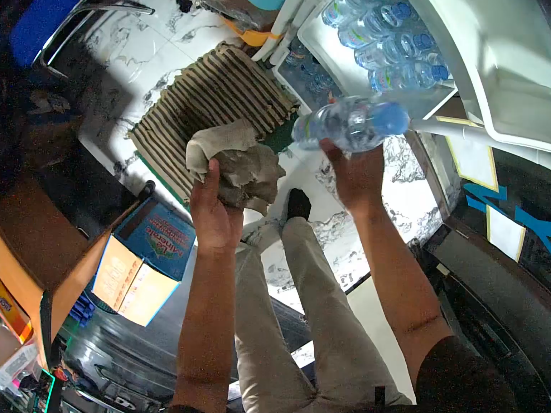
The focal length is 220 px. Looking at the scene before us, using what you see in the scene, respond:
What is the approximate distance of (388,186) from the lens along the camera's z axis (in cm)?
99.9

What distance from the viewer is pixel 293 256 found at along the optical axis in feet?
2.67

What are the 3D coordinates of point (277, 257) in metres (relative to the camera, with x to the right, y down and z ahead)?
(0.012, 0.249, 1.066)

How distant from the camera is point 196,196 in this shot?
300 millimetres

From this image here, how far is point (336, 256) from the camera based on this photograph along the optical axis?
1.11 metres

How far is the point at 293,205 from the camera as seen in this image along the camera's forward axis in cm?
95.4

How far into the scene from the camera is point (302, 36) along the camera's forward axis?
342 millimetres

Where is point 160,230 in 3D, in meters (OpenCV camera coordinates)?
(-0.429, 0.086, 0.739)

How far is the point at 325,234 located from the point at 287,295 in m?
0.43

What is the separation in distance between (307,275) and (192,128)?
67.5 centimetres

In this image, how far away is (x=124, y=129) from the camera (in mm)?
718

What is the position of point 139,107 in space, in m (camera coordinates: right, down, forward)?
(-0.558, -0.411, 0.707)

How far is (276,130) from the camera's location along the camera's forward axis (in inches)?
32.03

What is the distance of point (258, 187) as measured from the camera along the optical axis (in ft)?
1.10
